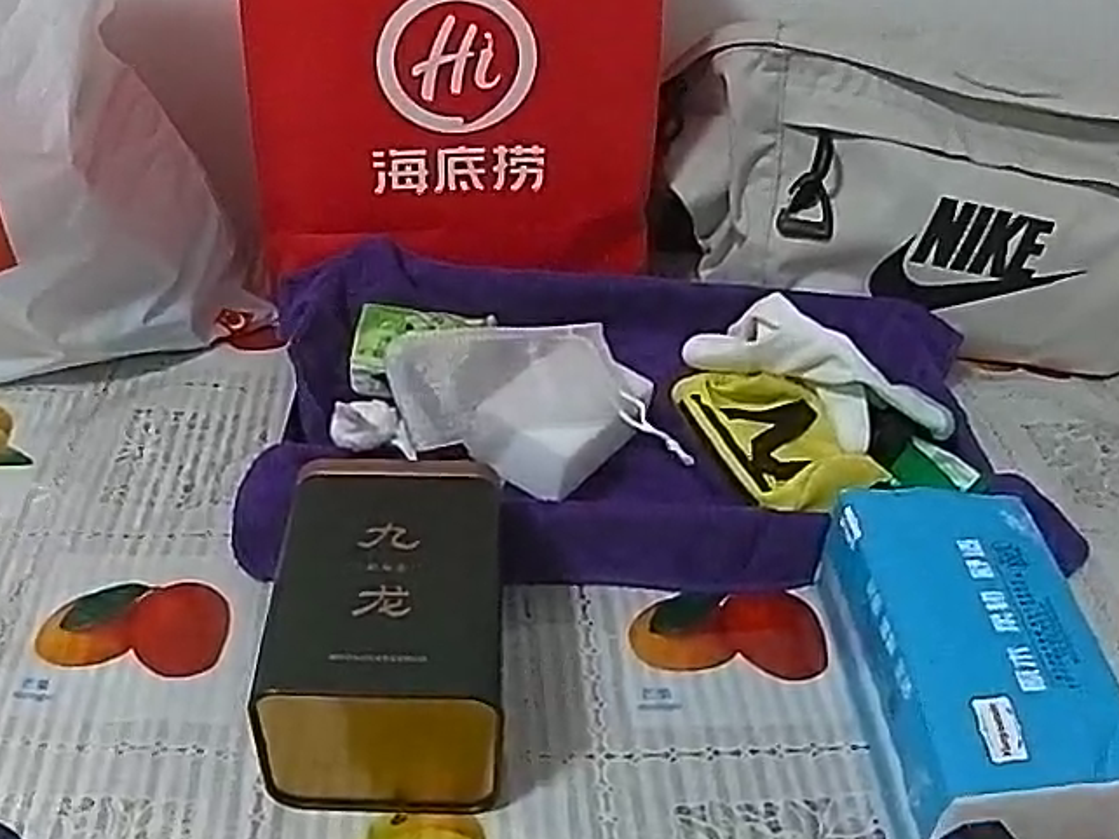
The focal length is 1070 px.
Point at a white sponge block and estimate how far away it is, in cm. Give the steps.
Location: (560, 440)
Edges: (481, 457), (605, 459)
Size in pixels = √((605 − 481)² + (459 − 457)²) = 124 px
Actual size ≈ 5.5 cm
Distance from the camera = focal length × actual size ÷ size in pixels = 1070 × 5.5 ÷ 124 = 47.5 cm
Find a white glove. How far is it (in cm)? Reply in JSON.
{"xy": [821, 353], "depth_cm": 48.5}
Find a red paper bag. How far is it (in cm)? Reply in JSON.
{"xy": [455, 47], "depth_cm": 52.9}
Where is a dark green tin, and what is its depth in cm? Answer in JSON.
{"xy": [386, 641], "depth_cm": 34.1}
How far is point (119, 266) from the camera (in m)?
0.524
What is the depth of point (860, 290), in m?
0.595
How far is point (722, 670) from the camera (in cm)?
41.9
